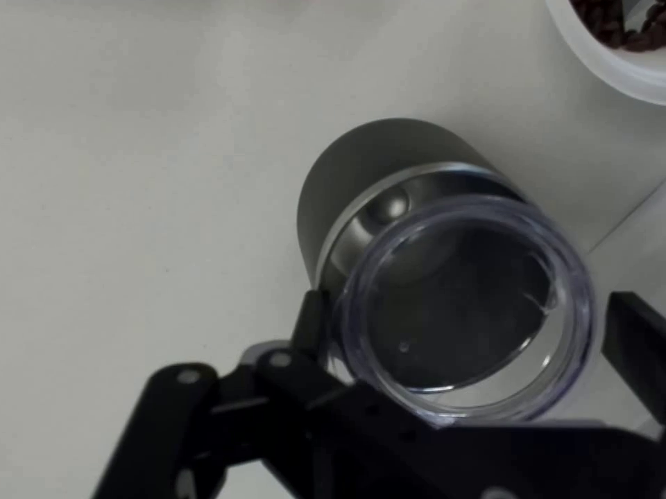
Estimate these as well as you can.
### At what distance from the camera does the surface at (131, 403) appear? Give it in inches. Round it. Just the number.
12

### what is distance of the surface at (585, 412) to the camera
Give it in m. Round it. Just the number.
0.33

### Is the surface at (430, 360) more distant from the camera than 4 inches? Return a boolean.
true

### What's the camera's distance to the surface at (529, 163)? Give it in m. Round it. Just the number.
0.26

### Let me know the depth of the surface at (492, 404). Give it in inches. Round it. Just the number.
7

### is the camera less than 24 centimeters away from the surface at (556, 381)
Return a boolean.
true

